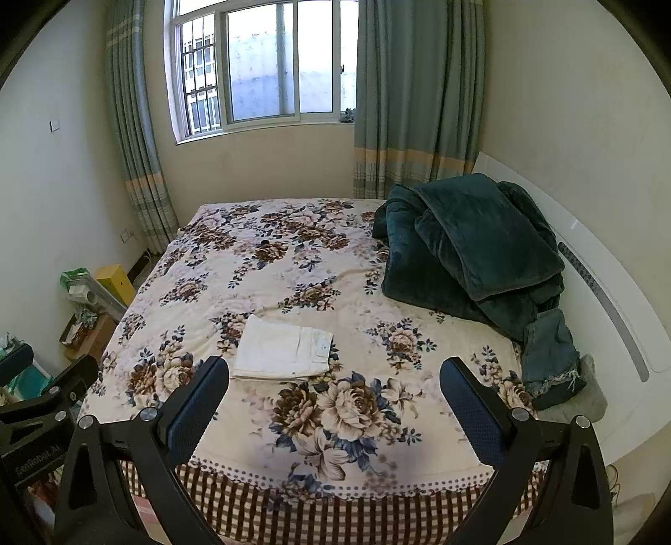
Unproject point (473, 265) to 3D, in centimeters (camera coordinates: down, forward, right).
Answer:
(-5.8, 75.4, 45.5)

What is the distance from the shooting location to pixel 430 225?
3.084 ft

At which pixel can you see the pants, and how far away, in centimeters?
(283, 348), 76.2 centimeters

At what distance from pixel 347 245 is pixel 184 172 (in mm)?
1470

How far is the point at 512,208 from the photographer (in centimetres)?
81.1

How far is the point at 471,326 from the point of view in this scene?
85.9cm

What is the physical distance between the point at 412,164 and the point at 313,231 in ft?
2.924

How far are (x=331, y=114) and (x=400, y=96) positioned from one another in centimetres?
50.7

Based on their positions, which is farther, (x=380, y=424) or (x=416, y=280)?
(x=416, y=280)

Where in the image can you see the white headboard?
(604, 294)

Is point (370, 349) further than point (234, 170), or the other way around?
point (234, 170)

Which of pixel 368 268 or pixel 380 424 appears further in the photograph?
pixel 368 268

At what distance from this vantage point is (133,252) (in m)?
1.742

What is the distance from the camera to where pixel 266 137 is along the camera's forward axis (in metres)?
1.507

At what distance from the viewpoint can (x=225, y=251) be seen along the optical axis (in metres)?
1.184

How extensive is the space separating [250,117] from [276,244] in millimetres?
1121

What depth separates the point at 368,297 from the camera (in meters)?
0.972

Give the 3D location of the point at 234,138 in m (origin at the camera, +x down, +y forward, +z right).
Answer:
(-1.010, 1.495, -0.703)

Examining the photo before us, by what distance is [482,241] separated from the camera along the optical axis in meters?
0.767
